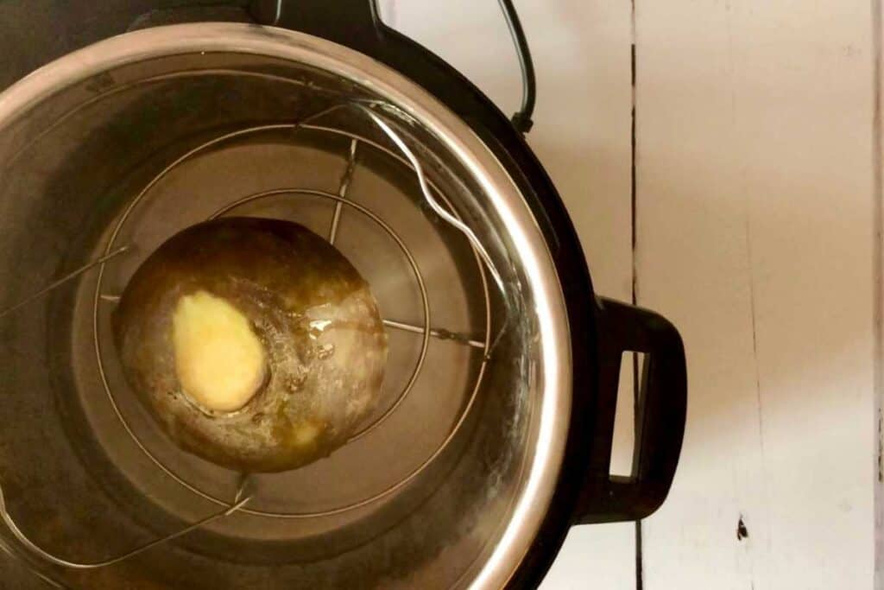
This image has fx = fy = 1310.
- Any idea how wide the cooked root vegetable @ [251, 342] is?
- 0.114 m
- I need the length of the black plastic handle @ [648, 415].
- 0.084 m
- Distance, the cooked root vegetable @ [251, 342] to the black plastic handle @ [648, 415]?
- 0.167 m
